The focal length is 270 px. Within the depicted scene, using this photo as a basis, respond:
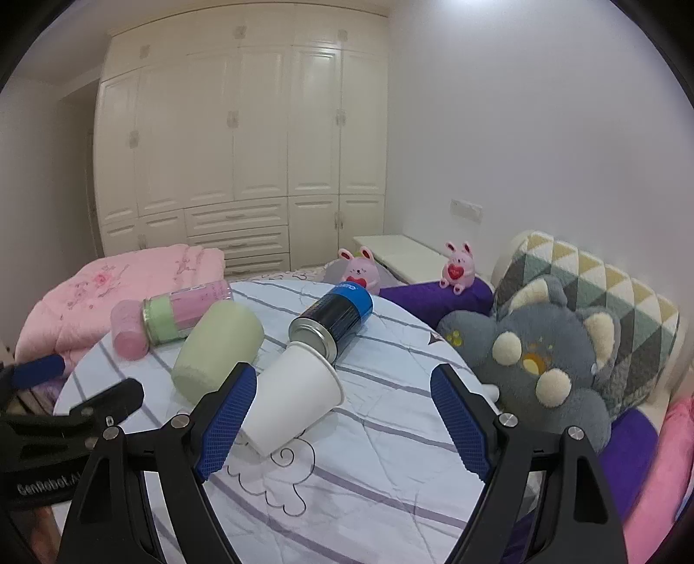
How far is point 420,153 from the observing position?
151.3 cm

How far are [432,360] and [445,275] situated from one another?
1.978 feet

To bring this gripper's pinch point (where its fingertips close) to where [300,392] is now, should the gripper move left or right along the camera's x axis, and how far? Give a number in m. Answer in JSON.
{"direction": "left", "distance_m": 0.033}

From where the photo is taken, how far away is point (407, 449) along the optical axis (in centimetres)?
20.1

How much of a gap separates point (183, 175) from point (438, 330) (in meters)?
1.888

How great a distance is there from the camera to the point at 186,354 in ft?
0.741

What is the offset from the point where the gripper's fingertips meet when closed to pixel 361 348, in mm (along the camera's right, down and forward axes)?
(24, 26, 206)

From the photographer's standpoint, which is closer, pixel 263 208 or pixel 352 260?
pixel 352 260

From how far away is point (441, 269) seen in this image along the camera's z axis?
1.306 m

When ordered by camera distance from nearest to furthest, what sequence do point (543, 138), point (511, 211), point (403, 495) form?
point (403, 495) < point (543, 138) < point (511, 211)

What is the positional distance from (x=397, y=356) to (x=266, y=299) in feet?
0.800

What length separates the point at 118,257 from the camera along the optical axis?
3.683 ft

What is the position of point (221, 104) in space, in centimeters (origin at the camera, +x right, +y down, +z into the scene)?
(-85.3, -136.9, 138.4)

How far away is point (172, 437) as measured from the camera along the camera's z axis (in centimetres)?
6.2

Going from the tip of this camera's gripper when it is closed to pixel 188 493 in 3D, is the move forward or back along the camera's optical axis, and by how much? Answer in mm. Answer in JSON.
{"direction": "back", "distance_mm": 85}

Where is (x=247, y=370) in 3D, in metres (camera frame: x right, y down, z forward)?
(-0.040, 0.031, 0.107)

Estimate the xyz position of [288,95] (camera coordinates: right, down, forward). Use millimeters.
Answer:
(-386, -1466, 1503)

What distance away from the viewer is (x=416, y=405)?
0.813ft

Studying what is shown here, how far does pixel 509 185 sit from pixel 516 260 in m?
0.415

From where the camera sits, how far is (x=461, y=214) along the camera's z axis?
4.223ft

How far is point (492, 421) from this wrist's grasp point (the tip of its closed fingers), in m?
0.075

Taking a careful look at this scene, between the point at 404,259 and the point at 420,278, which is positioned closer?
the point at 420,278

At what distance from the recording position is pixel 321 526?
0.458 feet

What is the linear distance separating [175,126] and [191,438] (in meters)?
2.127

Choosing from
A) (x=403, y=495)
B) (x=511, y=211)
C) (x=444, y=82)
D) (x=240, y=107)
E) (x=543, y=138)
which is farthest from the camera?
(x=240, y=107)

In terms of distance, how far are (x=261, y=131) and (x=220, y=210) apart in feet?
2.119

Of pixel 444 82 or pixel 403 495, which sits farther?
pixel 444 82
